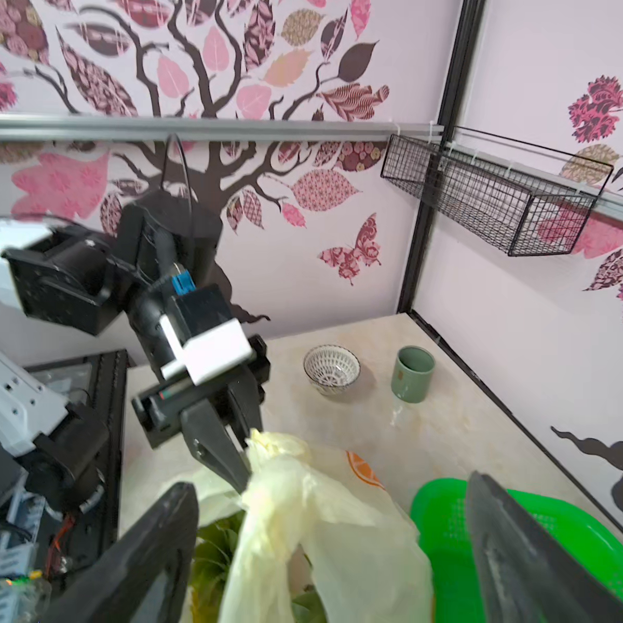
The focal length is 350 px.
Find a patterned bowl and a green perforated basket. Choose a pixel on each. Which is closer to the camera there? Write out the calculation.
Patterned bowl: pixel (333, 368), depth ≈ 74.8 cm
Green perforated basket: pixel (575, 528), depth ≈ 46.0 cm
Depths: 46.0 < 74.8
Closer to the camera: green perforated basket
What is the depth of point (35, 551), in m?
0.451
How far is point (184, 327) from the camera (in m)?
0.192
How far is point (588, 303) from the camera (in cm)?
59.4
